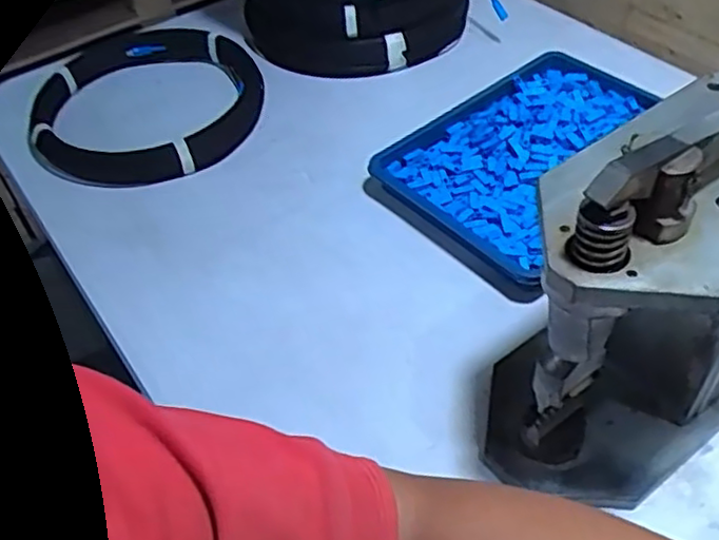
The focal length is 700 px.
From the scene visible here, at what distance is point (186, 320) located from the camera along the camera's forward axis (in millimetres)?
695

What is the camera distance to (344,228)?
2.403 ft

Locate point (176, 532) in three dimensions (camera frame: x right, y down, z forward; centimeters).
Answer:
(-6.9, 9.8, 26.3)

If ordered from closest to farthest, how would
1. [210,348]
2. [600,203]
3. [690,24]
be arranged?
1. [600,203]
2. [210,348]
3. [690,24]

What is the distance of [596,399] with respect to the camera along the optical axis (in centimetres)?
56.2

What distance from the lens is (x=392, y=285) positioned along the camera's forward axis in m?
0.675

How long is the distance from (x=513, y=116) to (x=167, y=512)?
64.5cm

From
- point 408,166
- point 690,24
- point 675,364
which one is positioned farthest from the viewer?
point 690,24

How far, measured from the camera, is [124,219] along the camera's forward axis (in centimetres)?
76.5

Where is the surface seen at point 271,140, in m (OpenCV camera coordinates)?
(-0.107, -0.156, 0.850)

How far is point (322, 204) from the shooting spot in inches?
30.25

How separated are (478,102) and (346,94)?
0.190 meters

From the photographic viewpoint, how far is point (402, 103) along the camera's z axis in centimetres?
93.4

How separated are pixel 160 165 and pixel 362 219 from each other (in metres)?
0.232

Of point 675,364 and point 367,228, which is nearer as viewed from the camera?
point 675,364

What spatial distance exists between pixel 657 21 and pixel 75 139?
0.801 meters

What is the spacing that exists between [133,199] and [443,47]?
1.462 ft

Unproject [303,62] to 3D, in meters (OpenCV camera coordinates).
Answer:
(-0.073, -0.267, 0.903)

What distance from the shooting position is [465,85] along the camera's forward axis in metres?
0.942

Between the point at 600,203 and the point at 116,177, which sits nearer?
the point at 600,203

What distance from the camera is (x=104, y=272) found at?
28.93 inches

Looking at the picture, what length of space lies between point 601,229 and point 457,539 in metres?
0.178

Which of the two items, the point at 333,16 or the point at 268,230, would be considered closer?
the point at 268,230
